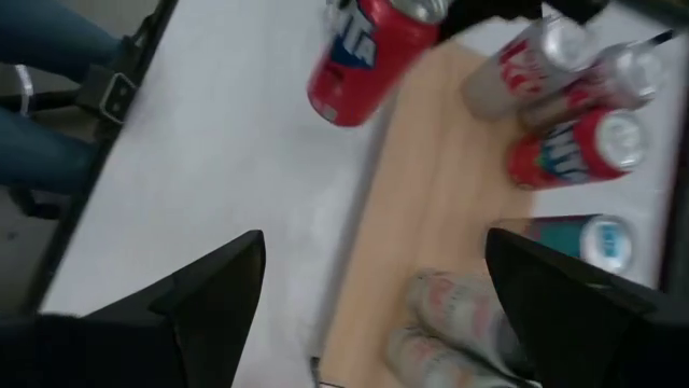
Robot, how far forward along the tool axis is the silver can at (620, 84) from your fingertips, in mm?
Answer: About 227 mm.
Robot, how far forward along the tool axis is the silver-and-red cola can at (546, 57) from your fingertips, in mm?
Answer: About 224 mm.
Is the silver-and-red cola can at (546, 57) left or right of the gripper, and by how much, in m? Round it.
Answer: Right: 0.16 m.
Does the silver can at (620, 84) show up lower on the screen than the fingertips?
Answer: No.
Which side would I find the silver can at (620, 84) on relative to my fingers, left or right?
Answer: Right.
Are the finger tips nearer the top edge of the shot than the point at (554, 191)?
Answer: No.
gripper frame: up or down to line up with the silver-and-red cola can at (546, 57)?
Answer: Up.
